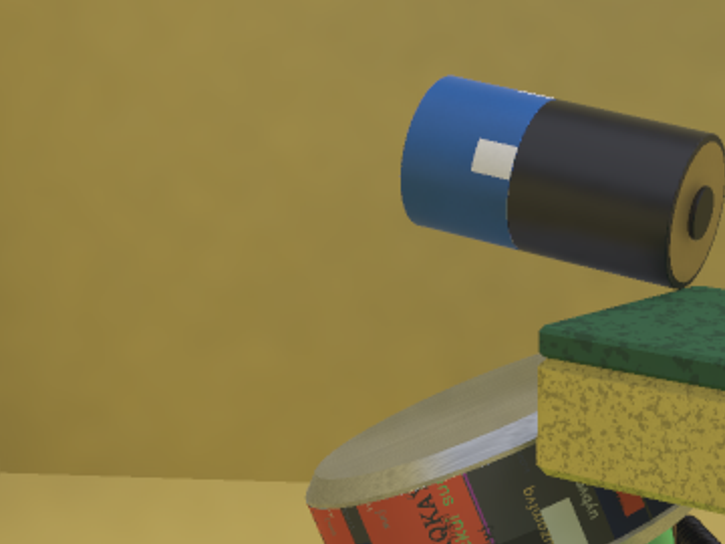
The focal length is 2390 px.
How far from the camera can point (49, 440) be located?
0.659 meters

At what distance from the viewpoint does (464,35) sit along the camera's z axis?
595mm

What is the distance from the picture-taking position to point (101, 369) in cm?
64.8

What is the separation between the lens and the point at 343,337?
637 millimetres

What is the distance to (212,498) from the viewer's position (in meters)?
0.652

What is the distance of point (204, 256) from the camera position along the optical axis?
2.067 ft

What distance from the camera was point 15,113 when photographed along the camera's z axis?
0.616 m

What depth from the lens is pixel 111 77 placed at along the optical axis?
61.0 centimetres
